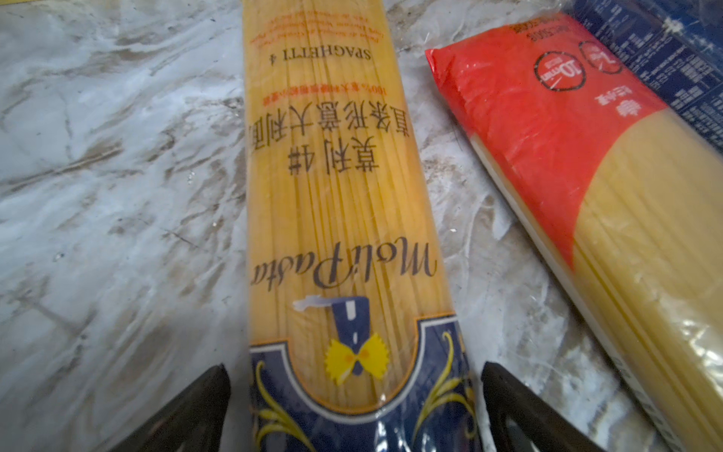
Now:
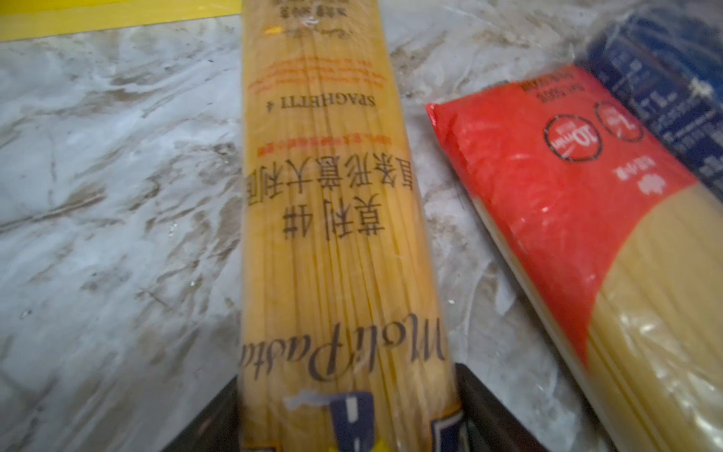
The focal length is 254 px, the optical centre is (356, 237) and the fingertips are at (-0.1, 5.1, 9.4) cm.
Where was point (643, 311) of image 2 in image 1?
[619, 212]
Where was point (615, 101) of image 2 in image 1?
[597, 41]
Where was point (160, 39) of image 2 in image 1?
[160, 0]
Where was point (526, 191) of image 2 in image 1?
[519, 120]
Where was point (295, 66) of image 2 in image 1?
[295, 20]
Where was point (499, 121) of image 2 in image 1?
[494, 60]
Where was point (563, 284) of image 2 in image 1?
[551, 198]
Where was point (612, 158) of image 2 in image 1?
[594, 87]
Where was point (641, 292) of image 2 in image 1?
[618, 197]
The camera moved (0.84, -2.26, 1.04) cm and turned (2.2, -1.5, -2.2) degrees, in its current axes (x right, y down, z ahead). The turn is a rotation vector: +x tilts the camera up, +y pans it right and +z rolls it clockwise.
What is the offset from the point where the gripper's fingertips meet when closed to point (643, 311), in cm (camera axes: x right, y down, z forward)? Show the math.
Same point in image 1: (619, 212)
Lens distortion: small
With the camera's turn undone = (619, 212) rotated by (-2.2, 1.5, 2.2) degrees = (633, 232)
Shift in y = 232 − 311 = -79 px
Pixels from centre = 232 − 237 = -5 px
Depth = (focal length × move down − pixels from centre × move ahead) / shift = (254 × (-2.26) − (-5) × 1.04) / (-79) = (-574.04 − (-5.2)) / (-79) = -568.84 / (-79) = 7.2 cm
Right of the camera ≈ 8.2 cm
Down from the camera ≈ 1.9 cm
Offset = (right, down, depth) − fingertips = (8.2, 1.9, 7.2) − (-0.1, 5.1, 9.4) = (8.3, -3.2, -2.2) cm
Between the fingers? no
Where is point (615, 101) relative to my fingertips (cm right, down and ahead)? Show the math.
Same point in image 1: (597, 41)
Lens distortion: small, but non-square pixels can throw off triangulation
Depth by eye ≈ 10.9 cm
Right of the camera ≈ 11.1 cm
Down from the camera ≈ -5.5 cm
Offset = (right, down, depth) − fingertips = (11.1, -5.5, 10.9) − (-0.1, 5.1, 9.4) = (11.2, -10.6, 1.5) cm
Between the fingers? no
